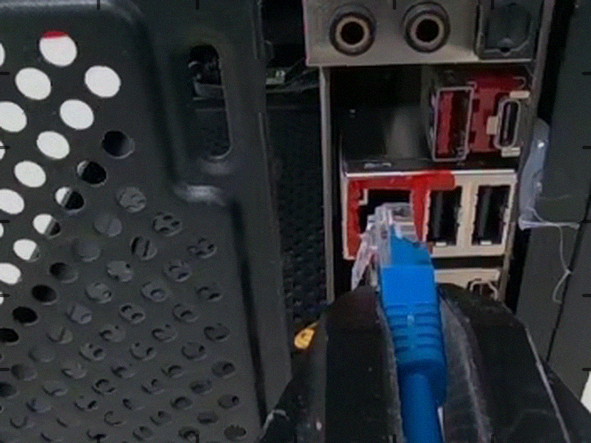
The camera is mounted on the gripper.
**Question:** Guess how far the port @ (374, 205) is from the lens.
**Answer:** 5.1 in.

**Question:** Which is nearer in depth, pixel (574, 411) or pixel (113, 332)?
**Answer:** Pixel (574, 411).

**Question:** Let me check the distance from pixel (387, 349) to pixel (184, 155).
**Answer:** 2.4 in.

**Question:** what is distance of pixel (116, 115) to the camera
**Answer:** 4.5 in.

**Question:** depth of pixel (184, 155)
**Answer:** 4.8 in.

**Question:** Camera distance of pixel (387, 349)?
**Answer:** 2.9 in.

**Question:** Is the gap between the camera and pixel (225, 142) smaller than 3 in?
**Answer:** No.

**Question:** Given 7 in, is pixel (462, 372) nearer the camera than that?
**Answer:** Yes.

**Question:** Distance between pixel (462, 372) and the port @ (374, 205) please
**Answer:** 2.4 in.

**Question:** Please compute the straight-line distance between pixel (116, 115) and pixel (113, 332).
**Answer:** 2.0 in.

